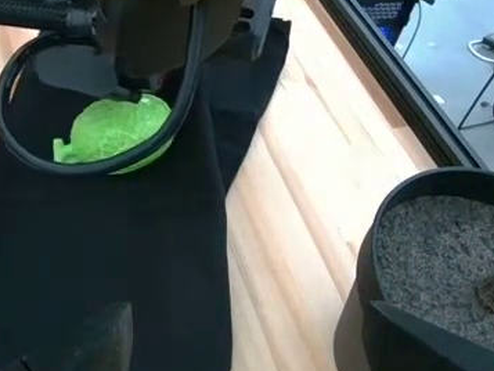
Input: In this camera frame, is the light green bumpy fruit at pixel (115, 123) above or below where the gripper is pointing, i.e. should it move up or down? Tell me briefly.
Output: Should be up.
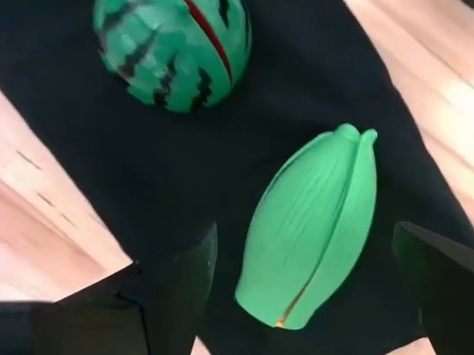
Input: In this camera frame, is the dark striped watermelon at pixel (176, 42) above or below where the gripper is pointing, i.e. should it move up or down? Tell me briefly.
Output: Should be up.
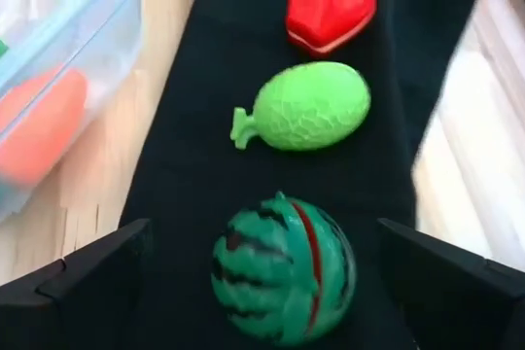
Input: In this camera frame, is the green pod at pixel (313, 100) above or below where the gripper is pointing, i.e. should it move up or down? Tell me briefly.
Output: Should be up.
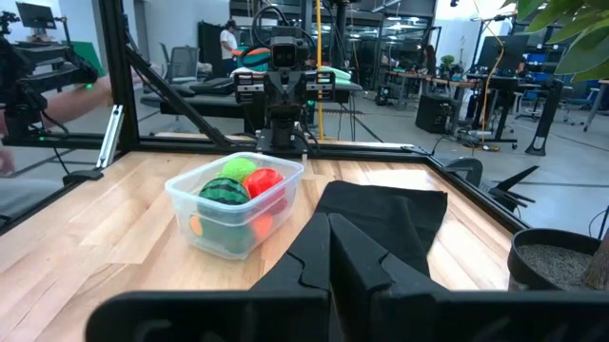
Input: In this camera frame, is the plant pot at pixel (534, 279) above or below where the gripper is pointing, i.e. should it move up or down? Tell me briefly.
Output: Should be down.
